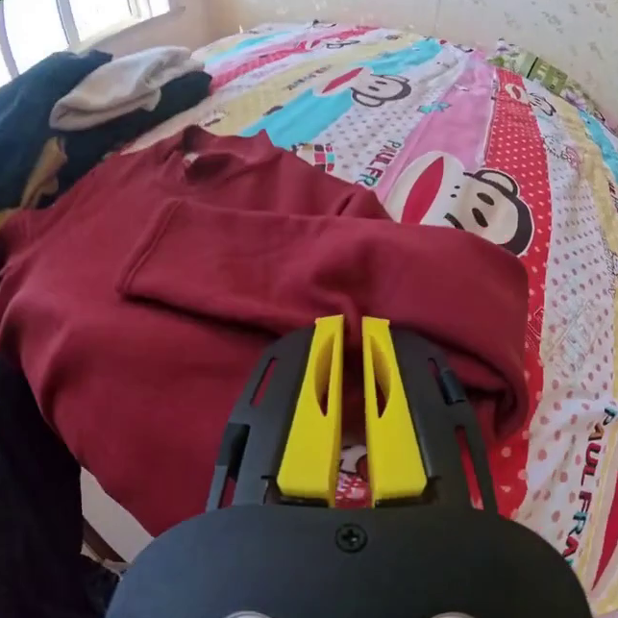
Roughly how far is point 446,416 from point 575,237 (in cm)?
34.7

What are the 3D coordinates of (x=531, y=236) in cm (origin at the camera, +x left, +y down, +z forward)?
(-23.6, -8.5, 22.2)

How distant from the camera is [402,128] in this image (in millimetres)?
342

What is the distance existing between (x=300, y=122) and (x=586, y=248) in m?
0.435

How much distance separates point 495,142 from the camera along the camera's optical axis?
1.060 feet

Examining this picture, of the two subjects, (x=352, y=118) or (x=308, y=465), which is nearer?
(x=308, y=465)

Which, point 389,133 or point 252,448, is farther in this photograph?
point 389,133

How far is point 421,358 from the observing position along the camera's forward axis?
8.9cm

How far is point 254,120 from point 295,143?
11.2 cm

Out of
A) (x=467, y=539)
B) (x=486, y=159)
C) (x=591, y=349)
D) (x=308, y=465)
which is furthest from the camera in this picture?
(x=486, y=159)

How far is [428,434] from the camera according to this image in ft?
0.208

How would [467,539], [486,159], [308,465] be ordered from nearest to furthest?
1. [467,539]
2. [308,465]
3. [486,159]

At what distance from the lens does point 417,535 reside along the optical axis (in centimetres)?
3.8

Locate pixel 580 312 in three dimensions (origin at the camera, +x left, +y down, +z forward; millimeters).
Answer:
(-266, -2, 176)

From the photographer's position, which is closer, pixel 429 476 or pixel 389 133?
pixel 429 476

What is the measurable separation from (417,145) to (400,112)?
0.366 ft

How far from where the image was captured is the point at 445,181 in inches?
10.78

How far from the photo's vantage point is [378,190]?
276mm

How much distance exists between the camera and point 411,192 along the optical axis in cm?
26.8

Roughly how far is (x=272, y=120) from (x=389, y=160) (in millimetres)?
201

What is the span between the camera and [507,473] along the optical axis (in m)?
0.119

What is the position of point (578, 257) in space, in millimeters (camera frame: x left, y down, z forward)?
(-306, -69, 207)

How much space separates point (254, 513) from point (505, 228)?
1.032 feet
